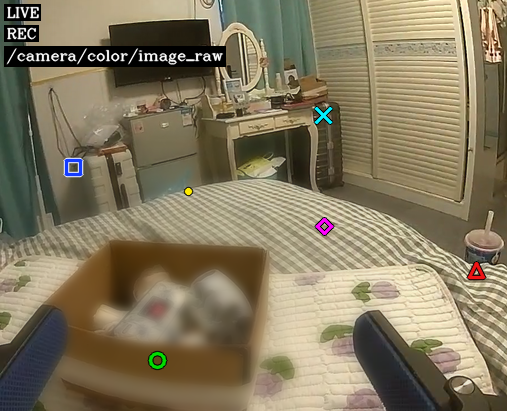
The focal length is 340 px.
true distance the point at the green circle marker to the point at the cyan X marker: 8.1 ft
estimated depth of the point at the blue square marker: 6.6 ft
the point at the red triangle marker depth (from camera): 1.5 ft
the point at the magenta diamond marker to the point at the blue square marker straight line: 6.3 ft
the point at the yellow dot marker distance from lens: 2.8 ft
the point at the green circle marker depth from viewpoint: 0.9 ft
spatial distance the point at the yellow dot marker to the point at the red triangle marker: 2.2 ft
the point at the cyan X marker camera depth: 8.3 ft
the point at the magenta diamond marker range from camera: 2.1 ft
